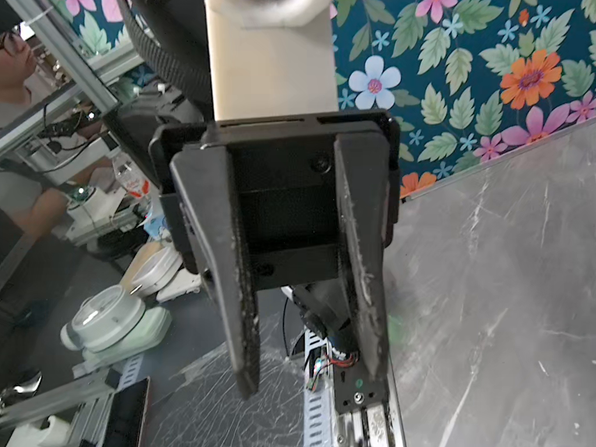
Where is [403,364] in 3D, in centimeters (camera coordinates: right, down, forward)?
(14.1, 17.3, 48.9)

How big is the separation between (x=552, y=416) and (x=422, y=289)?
226 mm

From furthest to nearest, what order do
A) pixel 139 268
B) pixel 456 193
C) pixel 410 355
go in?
pixel 139 268 → pixel 456 193 → pixel 410 355

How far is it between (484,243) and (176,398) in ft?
1.733

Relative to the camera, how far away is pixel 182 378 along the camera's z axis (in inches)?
26.21

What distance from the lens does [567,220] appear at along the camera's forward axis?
50.4cm

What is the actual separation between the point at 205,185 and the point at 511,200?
1.877 feet

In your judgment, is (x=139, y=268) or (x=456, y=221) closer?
(x=456, y=221)

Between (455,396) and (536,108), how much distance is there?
52.1 cm

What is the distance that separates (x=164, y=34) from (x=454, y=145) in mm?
634

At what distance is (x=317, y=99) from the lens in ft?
0.563

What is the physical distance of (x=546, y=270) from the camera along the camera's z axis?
471 mm

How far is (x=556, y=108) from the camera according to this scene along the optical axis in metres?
0.670

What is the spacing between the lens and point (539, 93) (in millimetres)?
658

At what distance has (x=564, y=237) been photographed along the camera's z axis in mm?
489

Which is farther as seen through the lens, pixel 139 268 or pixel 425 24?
pixel 139 268

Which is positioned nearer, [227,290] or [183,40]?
[227,290]

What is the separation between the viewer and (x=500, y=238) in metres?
0.541

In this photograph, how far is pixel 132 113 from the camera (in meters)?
0.364

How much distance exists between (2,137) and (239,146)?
74.8 centimetres

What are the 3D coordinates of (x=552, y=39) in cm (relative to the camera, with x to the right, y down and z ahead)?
(41.8, -28.2, 60.7)

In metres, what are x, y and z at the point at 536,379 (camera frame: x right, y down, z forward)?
(0.264, 0.162, 0.393)

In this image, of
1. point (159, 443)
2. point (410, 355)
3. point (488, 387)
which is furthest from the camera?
point (159, 443)
